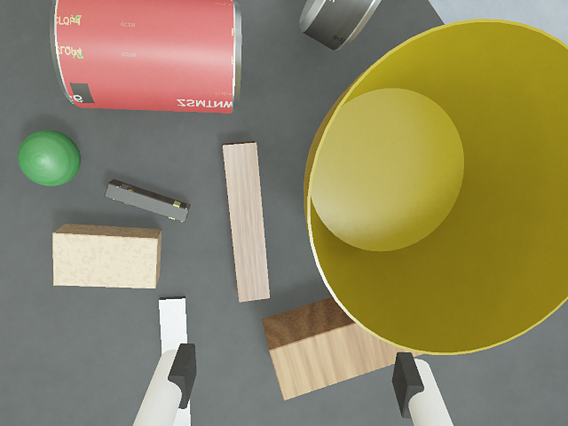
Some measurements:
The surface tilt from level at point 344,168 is 0 degrees.
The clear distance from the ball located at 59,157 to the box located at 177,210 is 2.2cm.
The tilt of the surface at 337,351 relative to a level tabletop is 0 degrees.
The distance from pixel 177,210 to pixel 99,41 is 13.0cm.
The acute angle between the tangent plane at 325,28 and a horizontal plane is 67 degrees.
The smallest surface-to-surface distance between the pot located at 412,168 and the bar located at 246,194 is 3.6cm.
